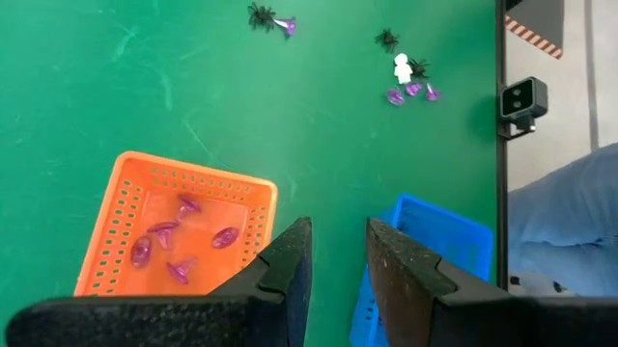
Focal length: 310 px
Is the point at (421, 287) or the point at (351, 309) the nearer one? point at (421, 287)
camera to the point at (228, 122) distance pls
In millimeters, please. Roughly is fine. 297
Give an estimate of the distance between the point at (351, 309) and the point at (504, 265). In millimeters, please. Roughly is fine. 213
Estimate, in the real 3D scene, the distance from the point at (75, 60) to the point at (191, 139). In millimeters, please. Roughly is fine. 114
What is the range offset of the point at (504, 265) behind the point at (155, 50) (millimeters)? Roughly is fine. 91
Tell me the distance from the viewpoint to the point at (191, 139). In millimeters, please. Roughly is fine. 283
